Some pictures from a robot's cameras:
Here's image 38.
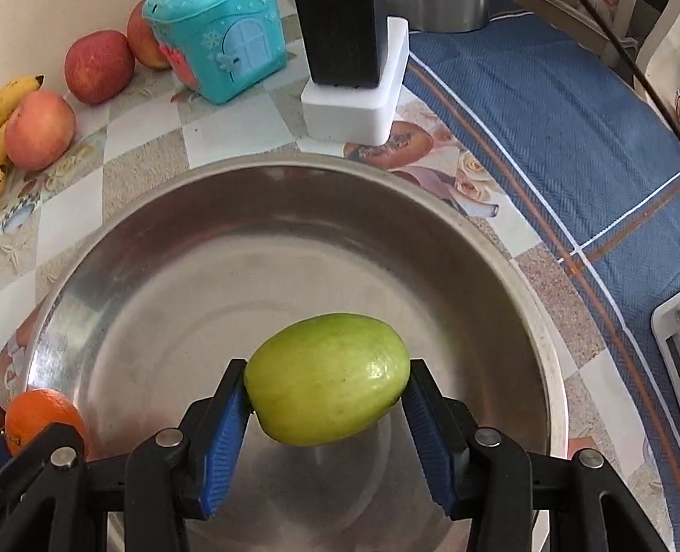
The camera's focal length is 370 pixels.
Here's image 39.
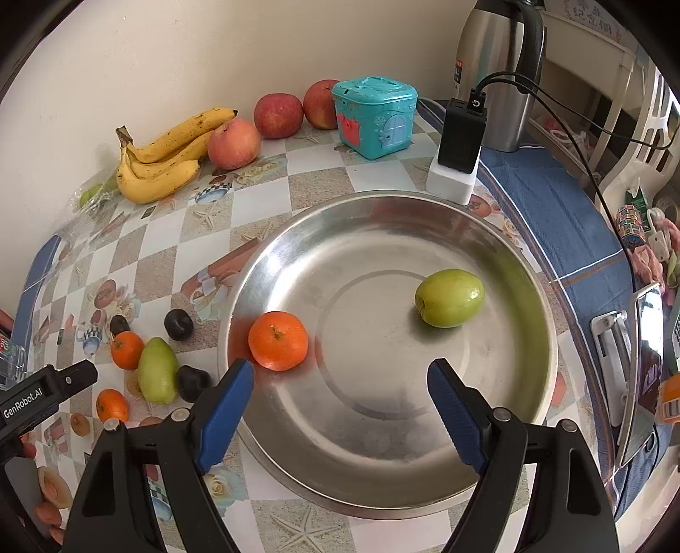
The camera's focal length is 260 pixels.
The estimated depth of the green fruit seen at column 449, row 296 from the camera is 15.4 cm.
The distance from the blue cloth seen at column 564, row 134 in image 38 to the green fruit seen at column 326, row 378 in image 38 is 21.7 cm.
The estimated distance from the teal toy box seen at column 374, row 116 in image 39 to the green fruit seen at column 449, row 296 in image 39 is 20.0 cm.
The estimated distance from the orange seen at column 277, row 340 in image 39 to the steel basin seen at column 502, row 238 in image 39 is 18.2 cm.
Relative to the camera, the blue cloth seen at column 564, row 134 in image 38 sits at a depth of 19.3 cm.
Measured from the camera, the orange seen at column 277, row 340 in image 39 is 15.6 cm away.
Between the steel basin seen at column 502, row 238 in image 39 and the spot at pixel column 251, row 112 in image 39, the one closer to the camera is the steel basin seen at column 502, row 238 in image 39.
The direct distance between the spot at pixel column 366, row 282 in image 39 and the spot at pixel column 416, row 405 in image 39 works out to 10.0 cm.
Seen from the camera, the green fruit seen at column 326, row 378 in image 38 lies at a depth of 9.4 cm.
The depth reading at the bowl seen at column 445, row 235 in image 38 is 13.9 cm.
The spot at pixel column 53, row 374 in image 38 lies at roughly 13.6 cm from the camera.
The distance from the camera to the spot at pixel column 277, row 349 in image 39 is 15.5 cm.
